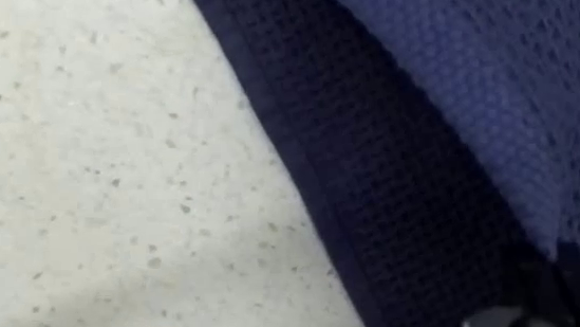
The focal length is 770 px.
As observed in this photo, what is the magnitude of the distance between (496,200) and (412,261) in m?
0.03

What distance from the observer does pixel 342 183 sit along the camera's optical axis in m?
0.23

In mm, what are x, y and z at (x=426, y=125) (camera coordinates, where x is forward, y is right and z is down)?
(224, 40, -11)

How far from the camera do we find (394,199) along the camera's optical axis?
229mm

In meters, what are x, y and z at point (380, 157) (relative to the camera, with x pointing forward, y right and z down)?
(0.227, 0.027, -0.002)

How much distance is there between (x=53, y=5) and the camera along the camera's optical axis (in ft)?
0.75

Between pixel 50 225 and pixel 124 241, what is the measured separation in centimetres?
2.2

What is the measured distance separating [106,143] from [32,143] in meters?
0.02

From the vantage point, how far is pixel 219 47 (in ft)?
0.74

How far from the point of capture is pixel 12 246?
24.4cm

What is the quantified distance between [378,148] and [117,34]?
0.08 metres

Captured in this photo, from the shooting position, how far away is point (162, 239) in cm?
24.0

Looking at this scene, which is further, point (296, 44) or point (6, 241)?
point (6, 241)

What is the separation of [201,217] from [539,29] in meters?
0.11

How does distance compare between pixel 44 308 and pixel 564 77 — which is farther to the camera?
pixel 44 308

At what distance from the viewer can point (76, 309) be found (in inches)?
9.71

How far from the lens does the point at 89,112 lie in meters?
0.23

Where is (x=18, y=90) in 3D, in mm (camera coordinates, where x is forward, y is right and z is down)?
(234, -75, -20)

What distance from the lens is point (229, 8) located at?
8.76 inches
